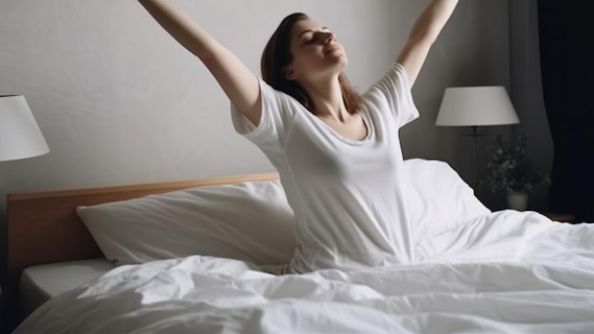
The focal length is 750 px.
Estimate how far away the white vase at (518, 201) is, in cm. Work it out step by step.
Edges: (506, 200), (528, 200)
Real span ≈ 10.1 cm
Apparent span = 528 − 506 = 22 px
Depth = focal length × real span / apparent span = 750 × 10.1 / 22 = 344.3 cm
